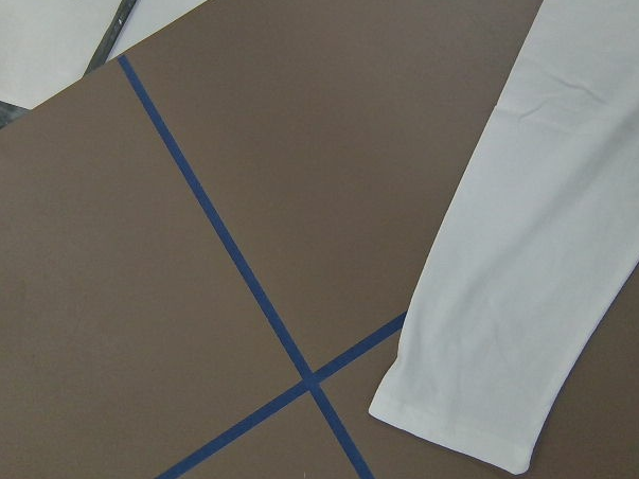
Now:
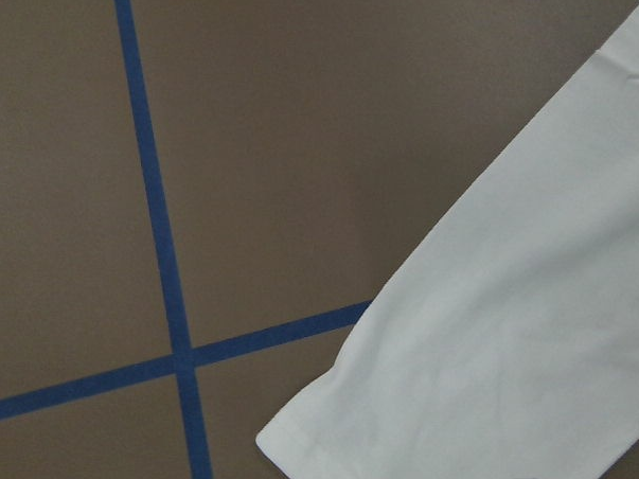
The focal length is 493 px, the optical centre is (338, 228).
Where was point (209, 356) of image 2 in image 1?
[324, 374]
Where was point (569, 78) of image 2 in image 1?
[483, 130]
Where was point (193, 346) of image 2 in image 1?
[312, 371]
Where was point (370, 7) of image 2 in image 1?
[344, 124]
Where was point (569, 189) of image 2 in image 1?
[503, 203]
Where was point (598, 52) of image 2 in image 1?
[496, 107]
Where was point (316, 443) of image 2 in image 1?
[403, 403]
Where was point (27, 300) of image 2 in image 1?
[207, 377]
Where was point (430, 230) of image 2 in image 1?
[428, 256]
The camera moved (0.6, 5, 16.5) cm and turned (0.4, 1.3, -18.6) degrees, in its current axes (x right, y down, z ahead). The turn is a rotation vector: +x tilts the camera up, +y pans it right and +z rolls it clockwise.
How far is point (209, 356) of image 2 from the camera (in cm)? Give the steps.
Same point in image 1: (324, 374)
Lens distortion: small
With the camera's turn undone = (324, 374) rotated by (-0.4, -1.3, 18.6) degrees = (266, 364)
Parallax in x = 266 - 209 = 57 px
Pixels from centre = 266 - 338 = -72 px
Depth = (focal length × move right - pixels from centre × move ahead) / parallax = (493 × 0.6 - (-72) × 16.5) / 57 = (295.8 - (-1188)) / 57 = 1483.8 / 57 = 26.0 cm
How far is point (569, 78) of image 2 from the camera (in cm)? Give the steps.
Same point in image 1: (483, 130)
Lens distortion: small
With the camera's turn undone = (483, 130) rotated by (-0.4, -1.3, 18.6) degrees = (494, 183)
Parallax in y = 183 - 78 = 105 px
Pixels from centre = 183 - 228 = -45 px
Depth = (focal length × move down - pixels from centre × move ahead) / parallax = (493 × 5 - (-45) × 16.5) / 105 = (2465 - (-742.5)) / 105 = 3207.5 / 105 = 30.5 cm
